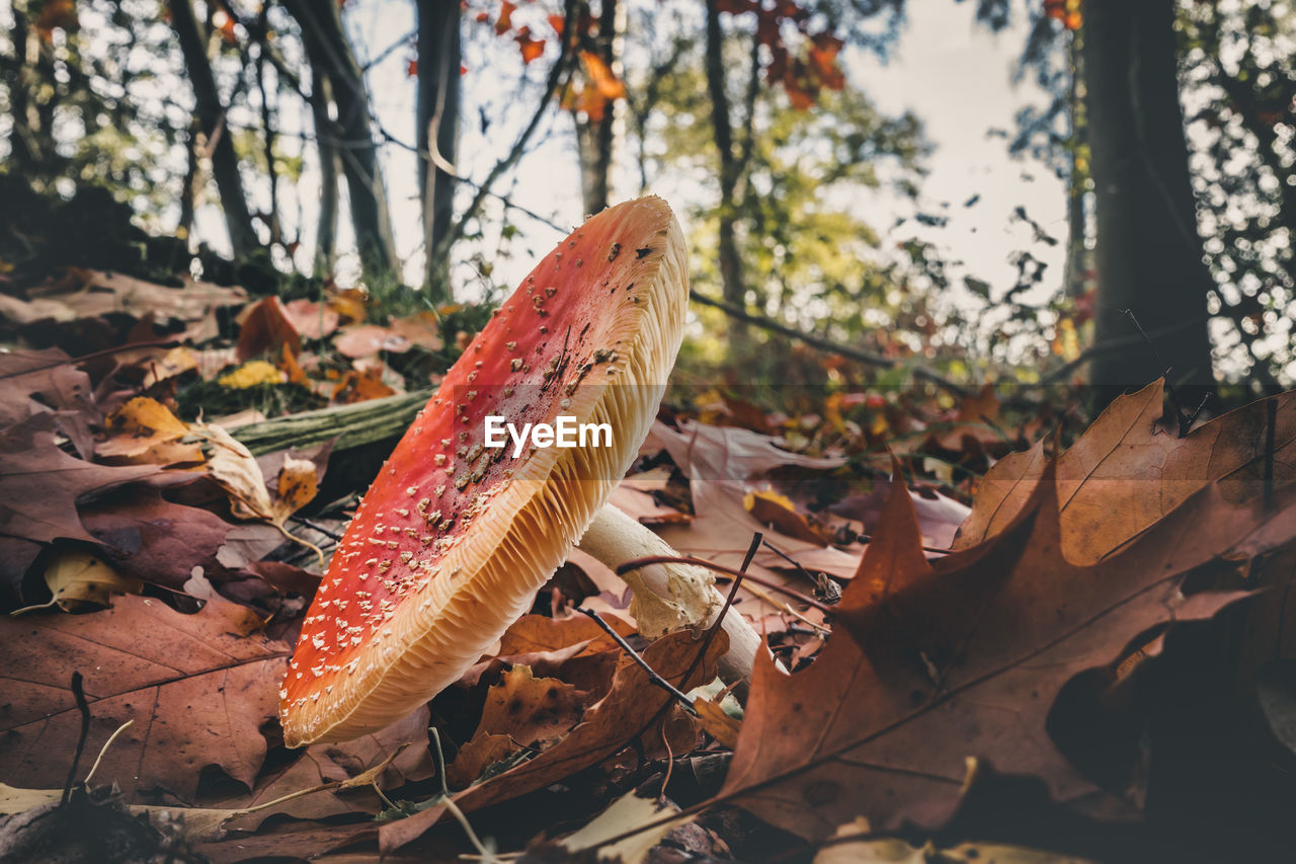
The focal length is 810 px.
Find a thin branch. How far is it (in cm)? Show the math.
Pixel: (826, 342)
Endpoints: (689, 294), (966, 389)
Span in pixels = √((966 - 689)² + (389 - 294)²) = 293 px
Actual span ≈ 21.1 cm
Distance = focal length × actual span / span in pixels = 810 × 21.1 / 293 = 58.3 cm
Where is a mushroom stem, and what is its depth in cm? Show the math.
Pixel: (669, 590)
Endpoints: (592, 522), (752, 661)
Span in pixels = √((752 - 592)² + (661 - 522)²) = 212 px
Actual span ≈ 5.2 cm
Distance = focal length × actual span / span in pixels = 810 × 5.2 / 212 = 19.9 cm
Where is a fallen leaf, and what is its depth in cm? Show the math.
Pixel: (588, 733)
Endpoints: (384, 853), (726, 640)
Span in pixels = √((726 - 384)² + (853 - 640)²) = 403 px
Actual span ≈ 8.0 cm
Distance = focal length × actual span / span in pixels = 810 × 8.0 / 403 = 16.1 cm
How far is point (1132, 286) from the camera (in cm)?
48.8
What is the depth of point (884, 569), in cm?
13.5
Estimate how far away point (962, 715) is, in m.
0.131
